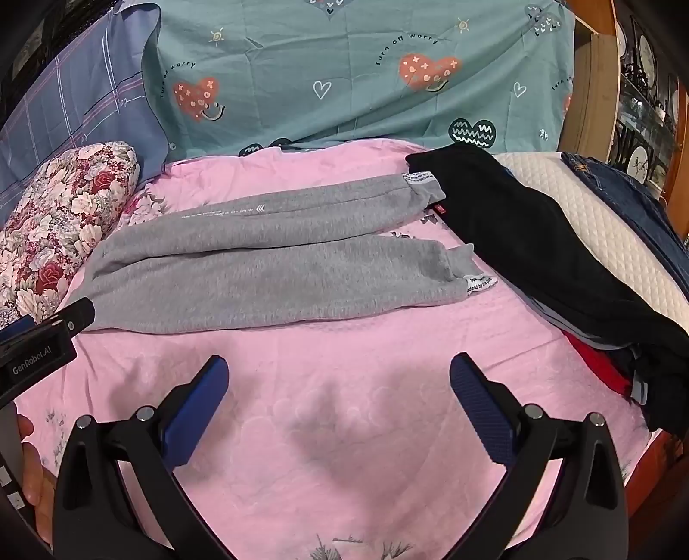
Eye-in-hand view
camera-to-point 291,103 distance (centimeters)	53.4
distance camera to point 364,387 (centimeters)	24.3
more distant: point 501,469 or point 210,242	point 210,242
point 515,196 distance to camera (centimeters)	38.5
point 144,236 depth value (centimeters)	36.9
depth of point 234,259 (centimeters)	36.8
